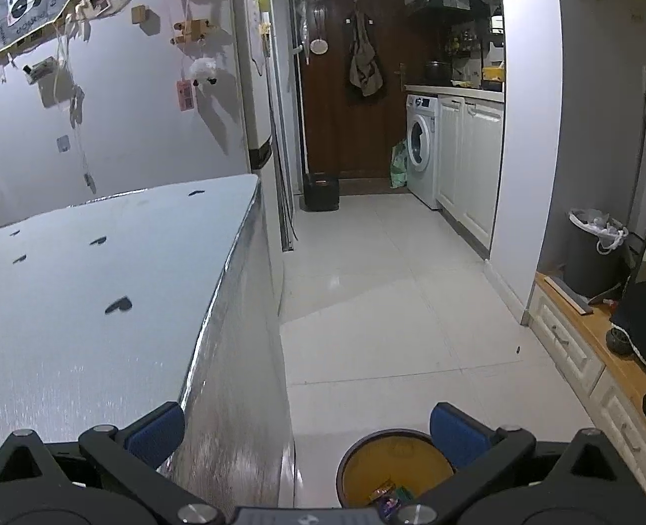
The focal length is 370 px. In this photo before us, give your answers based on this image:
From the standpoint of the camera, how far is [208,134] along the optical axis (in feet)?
3.65

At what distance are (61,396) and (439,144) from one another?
8.212ft

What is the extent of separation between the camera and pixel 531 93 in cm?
119.4

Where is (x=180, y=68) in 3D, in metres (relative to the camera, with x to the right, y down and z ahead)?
(-0.432, -0.630, 1.003)

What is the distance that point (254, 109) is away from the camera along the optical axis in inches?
44.59

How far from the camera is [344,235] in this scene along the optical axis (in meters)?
2.28

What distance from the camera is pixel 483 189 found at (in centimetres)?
181.3

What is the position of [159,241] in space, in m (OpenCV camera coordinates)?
(-0.193, -0.030, 0.413)

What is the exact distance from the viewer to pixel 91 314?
0.28 meters

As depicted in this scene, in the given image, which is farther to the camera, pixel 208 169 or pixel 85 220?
pixel 208 169

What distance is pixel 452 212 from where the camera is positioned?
2.30 metres

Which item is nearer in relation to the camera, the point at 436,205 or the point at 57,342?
the point at 57,342

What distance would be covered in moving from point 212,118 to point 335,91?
7.110 feet

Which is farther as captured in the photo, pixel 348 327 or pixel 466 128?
pixel 466 128

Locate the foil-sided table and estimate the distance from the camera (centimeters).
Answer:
[59,313], 28.4 centimeters

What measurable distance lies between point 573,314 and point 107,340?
1.32 meters

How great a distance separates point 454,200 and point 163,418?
2357 millimetres

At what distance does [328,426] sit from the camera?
1.03 m
